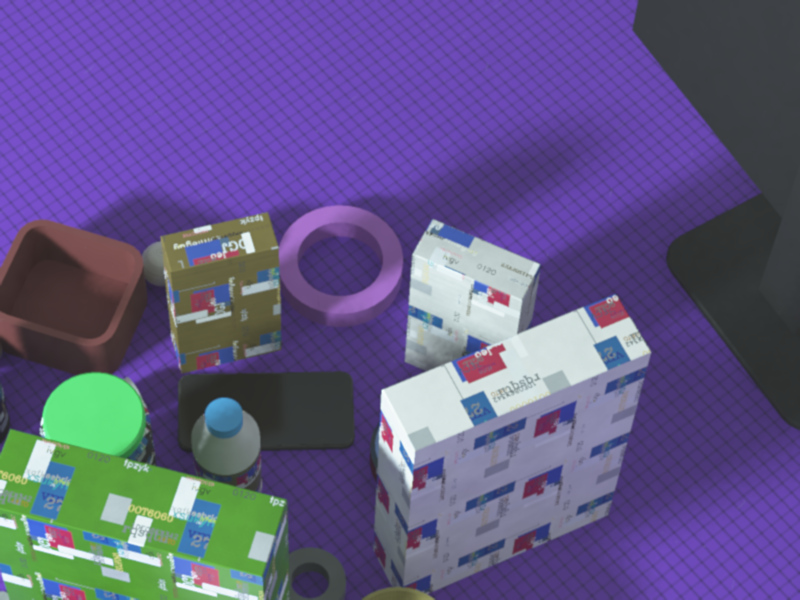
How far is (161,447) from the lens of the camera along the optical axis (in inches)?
78.66

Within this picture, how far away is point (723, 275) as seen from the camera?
6.851 ft

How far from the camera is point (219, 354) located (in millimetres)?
2022

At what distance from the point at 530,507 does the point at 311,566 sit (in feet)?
0.638

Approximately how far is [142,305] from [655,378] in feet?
1.488

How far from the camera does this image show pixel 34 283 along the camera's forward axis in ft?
6.791

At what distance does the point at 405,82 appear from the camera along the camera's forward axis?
2193 millimetres

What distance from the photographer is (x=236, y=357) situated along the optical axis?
2.035m

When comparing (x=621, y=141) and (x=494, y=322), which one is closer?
(x=494, y=322)

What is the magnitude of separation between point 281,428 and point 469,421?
34.4 centimetres

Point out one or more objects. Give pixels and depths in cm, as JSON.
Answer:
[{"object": "bottle", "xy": [227, 446], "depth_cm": 187.8}]

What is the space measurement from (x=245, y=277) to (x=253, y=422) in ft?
0.392

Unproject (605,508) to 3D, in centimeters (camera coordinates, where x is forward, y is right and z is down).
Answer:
(196.3, 17.2, 17.5)

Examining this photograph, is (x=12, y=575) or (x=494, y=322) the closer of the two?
(x=12, y=575)

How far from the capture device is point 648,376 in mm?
2047

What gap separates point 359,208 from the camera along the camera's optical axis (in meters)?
2.094

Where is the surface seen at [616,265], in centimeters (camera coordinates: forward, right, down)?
(210.2, 19.4, -3.1)
